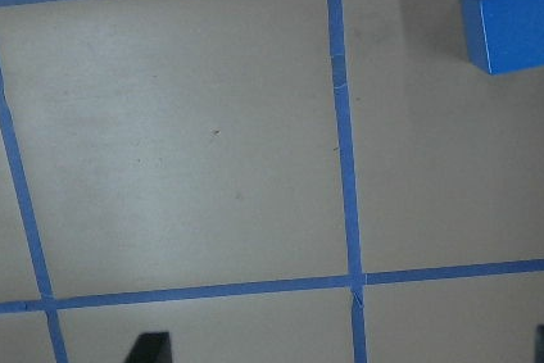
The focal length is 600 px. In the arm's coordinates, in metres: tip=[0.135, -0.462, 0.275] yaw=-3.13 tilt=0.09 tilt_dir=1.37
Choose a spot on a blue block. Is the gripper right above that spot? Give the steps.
Blue block: pixel (513, 26)
Where the gripper would land: (329, 130)
Error right in the image ≈ 0.112 m
Error up in the image ≈ 0.075 m
Image right, in the arm's axes = (cos(yaw), sin(yaw)) = (cos(-3.13), sin(-3.13)) = (-1.000, -0.012)
Image up, in the arm's axes = (-sin(yaw), cos(yaw)) = (0.012, -1.000)
Move = error right · image right + error up · image up = 0.112 · (-1.000, -0.012) + 0.075 · (0.012, -1.000) = (-0.111, -0.076) m
Goal = tip + move = (0.135, -0.462) + (-0.111, -0.076) = (0.024, -0.538) m
Length of the move = √((-0.111)² + (-0.076)²) = 0.135 m
Lined up (within 0.02 m)? 0.135 ≥ 0.02, so no
